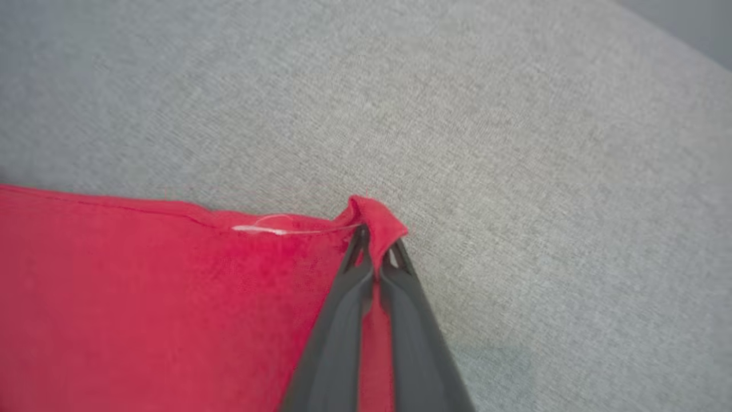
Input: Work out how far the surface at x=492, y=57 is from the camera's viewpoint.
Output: 6.4 inches
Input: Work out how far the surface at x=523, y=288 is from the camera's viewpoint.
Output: 5.5 inches
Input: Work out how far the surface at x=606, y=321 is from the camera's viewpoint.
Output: 5.4 inches
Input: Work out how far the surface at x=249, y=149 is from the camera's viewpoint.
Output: 6.0 inches
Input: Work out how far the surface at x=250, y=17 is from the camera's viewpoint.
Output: 6.5 inches
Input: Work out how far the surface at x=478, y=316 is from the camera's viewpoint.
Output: 5.5 inches
